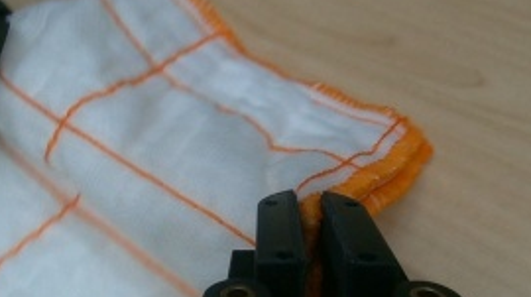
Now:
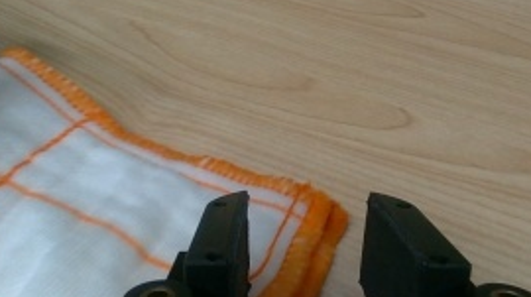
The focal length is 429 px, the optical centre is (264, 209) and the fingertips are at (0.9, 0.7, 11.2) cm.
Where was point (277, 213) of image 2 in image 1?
[381, 127]
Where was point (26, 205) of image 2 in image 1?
[177, 92]
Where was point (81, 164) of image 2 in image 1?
[216, 70]
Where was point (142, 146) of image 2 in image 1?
[262, 65]
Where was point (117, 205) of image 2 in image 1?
[248, 104]
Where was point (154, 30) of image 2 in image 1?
out of view
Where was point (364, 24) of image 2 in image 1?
out of view
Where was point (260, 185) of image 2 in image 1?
[366, 109]
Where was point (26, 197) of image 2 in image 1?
[176, 87]
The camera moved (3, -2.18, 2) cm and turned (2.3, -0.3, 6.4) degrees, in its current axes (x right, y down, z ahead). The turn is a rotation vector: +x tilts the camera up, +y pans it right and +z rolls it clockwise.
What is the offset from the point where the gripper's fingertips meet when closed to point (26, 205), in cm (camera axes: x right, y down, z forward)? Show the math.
Match in image 1: (177, 92)
Lens distortion: small
Corrected for the turn = (177, 92) rotated by (-2.3, 0.3, -6.4) degrees = (169, 121)
Shift in x = 169 - 26 = 143 px
Pixels from centre = 169 - 264 = -95 px
Depth = (focal length · move right - pixels from centre · move ahead) / shift = (429 · 3 - (-95) · 2) / 143 = (1287 - (-190)) / 143 = 1477 / 143 = 10.3 cm
Right of the camera = (x - centre x) · depth / focal length = (26 - 264) · 10.3 / 429 = -5.7 cm
Down from the camera = (y - centre y) · depth / focal length = (205 - 209) · 10.3 / 429 = -0.1 cm
Offset = (right, down, depth) - fingertips = (-5.7, -0.1, 10.3) - (0.9, 0.7, 11.2) = (-6.6, -0.8, -0.9) cm
Between the fingers? no
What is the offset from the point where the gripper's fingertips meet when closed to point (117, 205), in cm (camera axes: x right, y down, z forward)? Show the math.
Match in image 1: (248, 104)
Lens distortion: small
Corrected for the turn = (248, 104) rotated by (-2.3, 0.3, -6.4) degrees = (240, 124)
Shift in x = 240 - 117 = 123 px
Pixels from centre = 240 - 264 = -24 px
Depth = (focal length · move right - pixels from centre · move ahead) / shift = (429 · 3 - (-24) · 2) / 123 = (1287 - (-48)) / 123 = 1335 / 123 = 10.9 cm
Right of the camera = (x - centre x) · depth / focal length = (117 - 264) · 10.9 / 429 = -3.7 cm
Down from the camera = (y - centre y) · depth / focal length = (205 - 209) · 10.9 / 429 = -0.1 cm
Offset = (right, down, depth) - fingertips = (-3.7, -0.1, 10.9) - (0.9, 0.7, 11.2) = (-4.6, -0.8, -0.3) cm
Between the fingers? maybe
